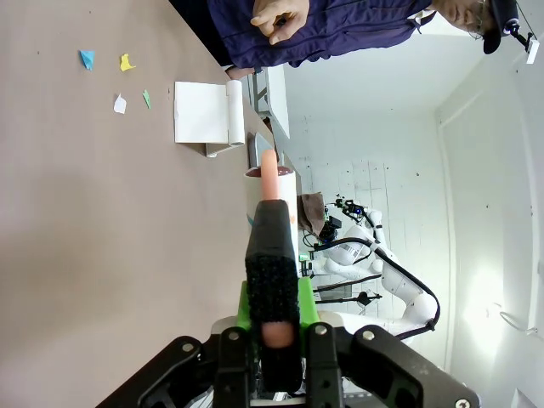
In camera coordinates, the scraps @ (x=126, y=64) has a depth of 12.3 inches.
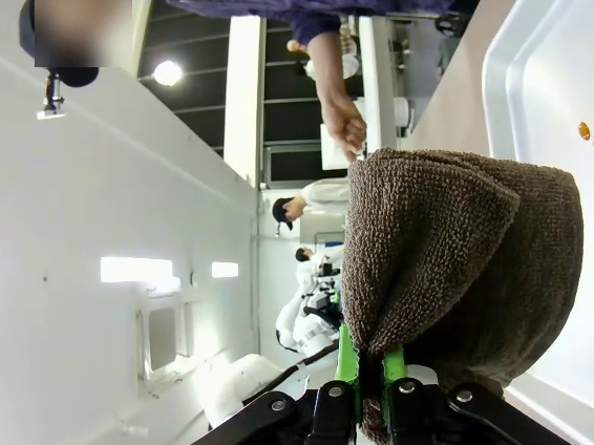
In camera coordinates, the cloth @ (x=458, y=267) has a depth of 4.1 inches.
